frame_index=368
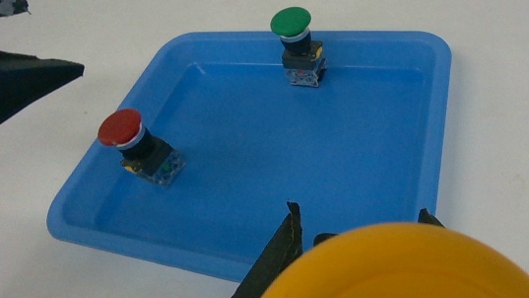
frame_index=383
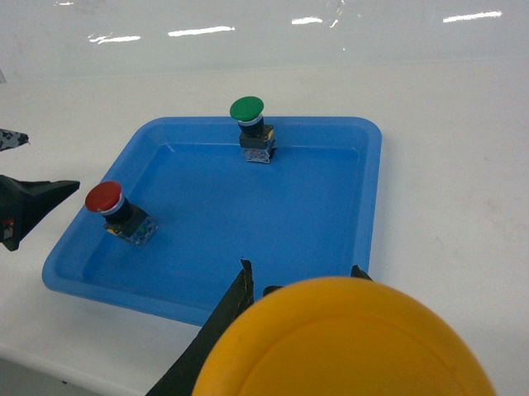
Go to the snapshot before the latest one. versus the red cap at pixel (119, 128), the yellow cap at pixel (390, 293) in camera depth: closer
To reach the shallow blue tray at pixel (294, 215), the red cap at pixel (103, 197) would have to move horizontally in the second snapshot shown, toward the right.
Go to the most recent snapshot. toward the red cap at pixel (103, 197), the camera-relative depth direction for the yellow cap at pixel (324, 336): farther
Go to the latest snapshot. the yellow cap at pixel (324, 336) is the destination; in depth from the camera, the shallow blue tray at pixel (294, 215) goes closer
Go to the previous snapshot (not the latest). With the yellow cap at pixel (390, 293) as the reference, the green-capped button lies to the left in the picture.
